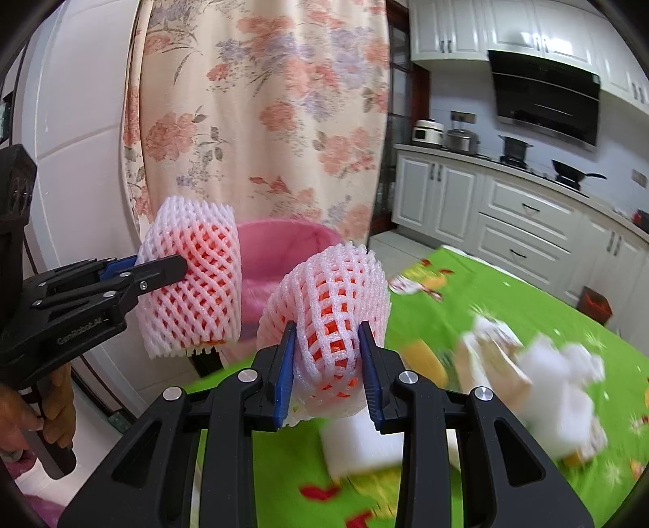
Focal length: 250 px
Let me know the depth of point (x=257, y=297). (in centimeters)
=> 25.8
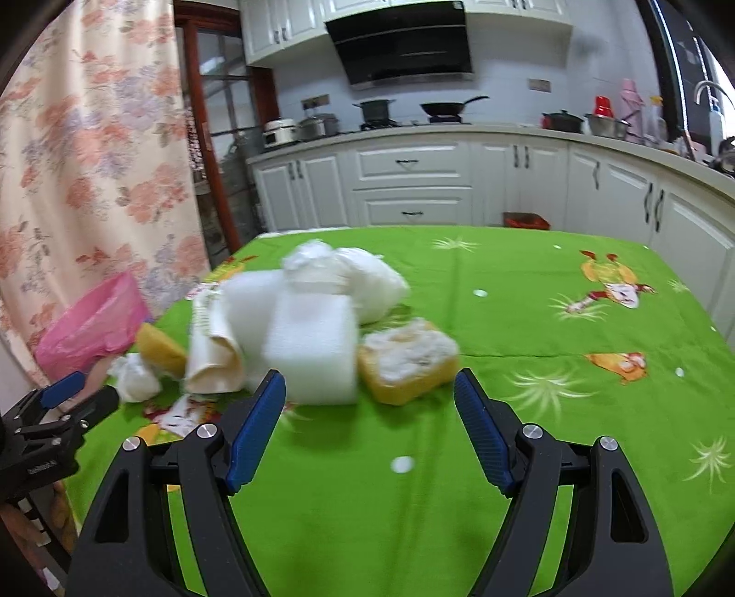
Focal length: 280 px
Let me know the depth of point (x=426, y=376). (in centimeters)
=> 17.8
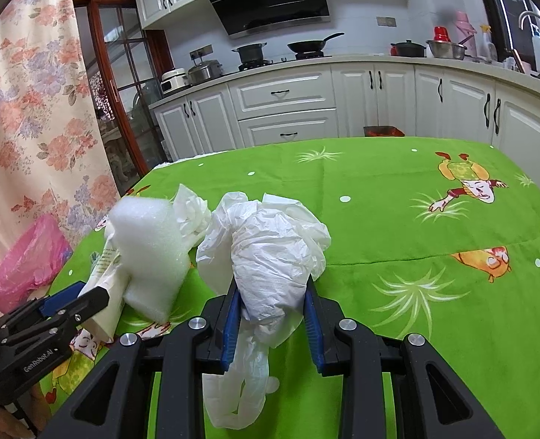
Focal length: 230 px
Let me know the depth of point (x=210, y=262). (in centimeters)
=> 13.3
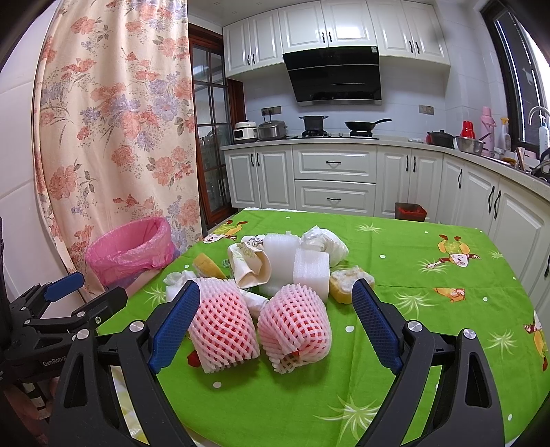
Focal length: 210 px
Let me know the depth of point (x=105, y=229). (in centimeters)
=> 52.6
